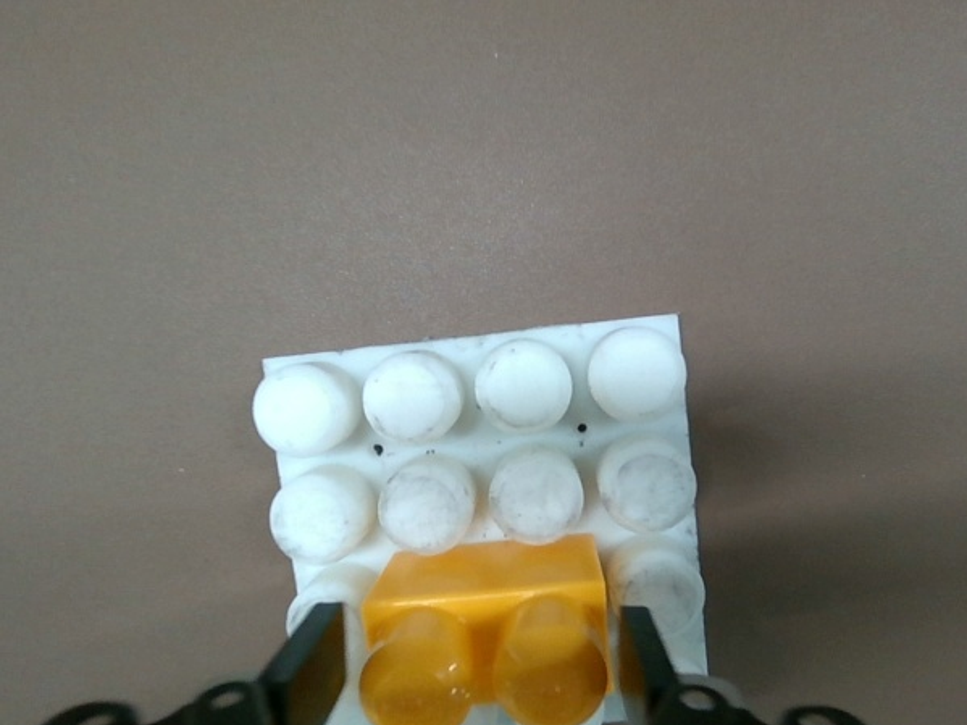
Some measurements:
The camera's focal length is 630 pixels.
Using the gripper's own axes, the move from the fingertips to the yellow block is 0.000m left, 0.007m up and 0.010m back.
